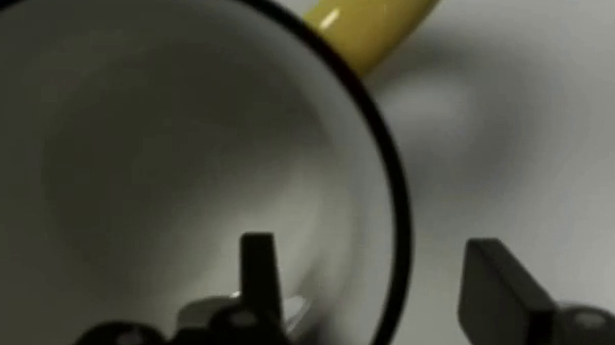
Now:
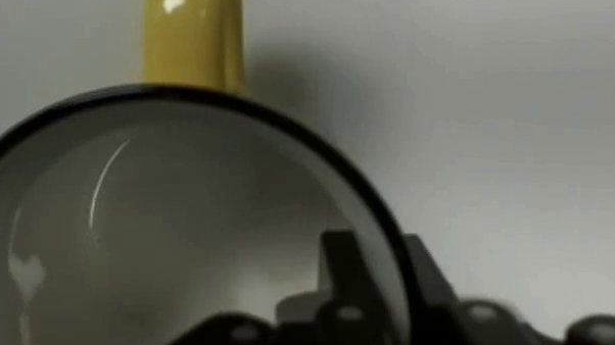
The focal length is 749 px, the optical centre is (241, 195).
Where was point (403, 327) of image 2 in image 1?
on the gripper
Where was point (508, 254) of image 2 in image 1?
out of view
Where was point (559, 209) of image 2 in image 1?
out of view
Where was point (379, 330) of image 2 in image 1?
on the gripper
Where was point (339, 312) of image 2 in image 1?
on the gripper
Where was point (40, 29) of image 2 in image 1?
out of view
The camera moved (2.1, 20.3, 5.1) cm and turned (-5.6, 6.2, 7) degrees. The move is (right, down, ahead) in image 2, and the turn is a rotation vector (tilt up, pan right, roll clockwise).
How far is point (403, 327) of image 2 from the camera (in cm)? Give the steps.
Same point in image 1: it moves with the camera, so can't triangulate
Depth by eye ~ 15.0 cm
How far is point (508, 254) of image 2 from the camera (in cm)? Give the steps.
Same point in image 1: out of view, so can't triangulate
Depth by eye ~ 25.6 cm
